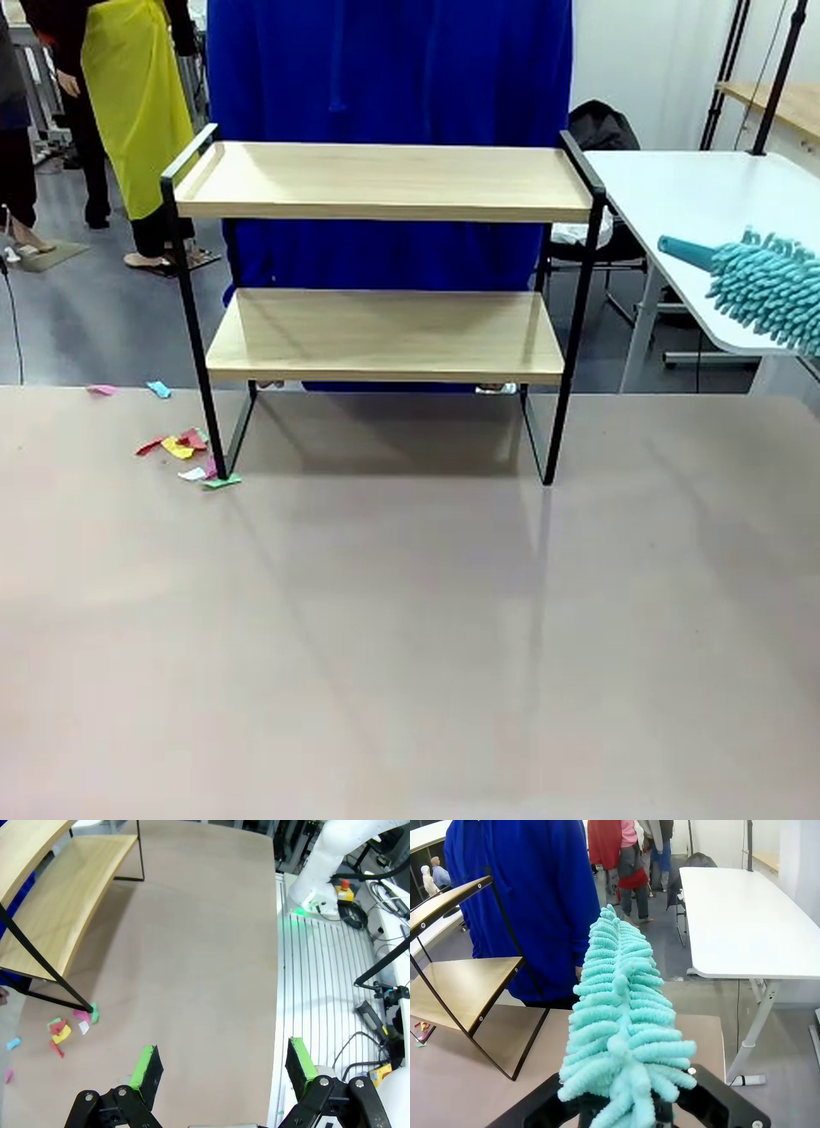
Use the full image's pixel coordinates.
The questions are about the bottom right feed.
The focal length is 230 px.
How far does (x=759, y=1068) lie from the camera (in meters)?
1.031

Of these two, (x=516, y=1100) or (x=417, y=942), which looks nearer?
(x=516, y=1100)

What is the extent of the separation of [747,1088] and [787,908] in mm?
902

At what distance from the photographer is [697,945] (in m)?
0.662

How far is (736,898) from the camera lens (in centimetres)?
90.1

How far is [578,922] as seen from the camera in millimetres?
563

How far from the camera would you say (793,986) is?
1159mm

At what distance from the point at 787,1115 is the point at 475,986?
4.565 ft

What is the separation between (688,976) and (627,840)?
1351 mm

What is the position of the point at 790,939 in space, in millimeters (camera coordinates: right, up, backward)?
(600, 137, -622)

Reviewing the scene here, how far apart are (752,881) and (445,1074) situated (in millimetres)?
1598

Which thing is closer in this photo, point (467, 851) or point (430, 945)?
point (467, 851)

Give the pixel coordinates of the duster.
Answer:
(619,1013)

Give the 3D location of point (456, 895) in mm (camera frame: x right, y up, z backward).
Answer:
(-238, 126, -268)

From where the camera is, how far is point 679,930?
7.547 ft

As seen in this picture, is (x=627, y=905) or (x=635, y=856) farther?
(x=627, y=905)

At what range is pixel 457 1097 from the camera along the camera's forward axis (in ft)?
1.235

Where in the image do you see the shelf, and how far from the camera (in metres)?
(465,984), 0.410 metres

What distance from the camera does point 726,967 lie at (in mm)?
562
